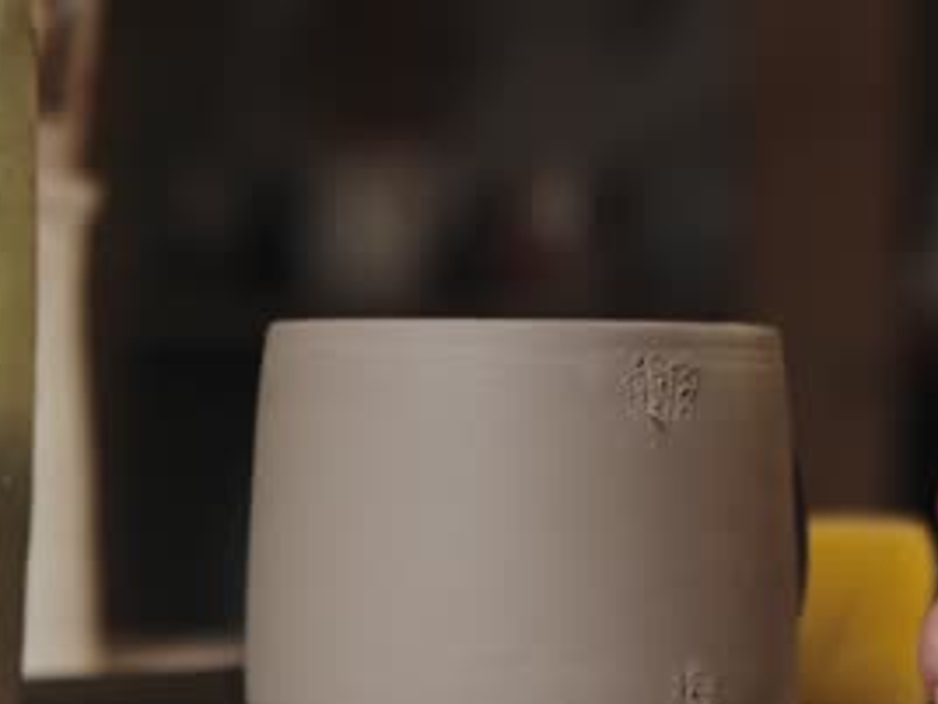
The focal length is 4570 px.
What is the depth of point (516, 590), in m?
0.787
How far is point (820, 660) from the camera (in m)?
0.934
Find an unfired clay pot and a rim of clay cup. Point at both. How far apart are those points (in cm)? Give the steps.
Unfired clay pot: pixel (523, 562), depth ≈ 78.7 cm
Rim of clay cup: pixel (519, 334), depth ≈ 78.3 cm
Difference across the image ≈ 3.9 cm
Depth difference = 78.7 - 78.3 = 0.4 cm
Straight-line distance = √(difference across the image² + depth difference²) = √(3.9² + 0.4²) = 3.9 cm
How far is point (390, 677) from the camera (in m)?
0.794
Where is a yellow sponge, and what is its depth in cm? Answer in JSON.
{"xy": [866, 632], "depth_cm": 94.2}
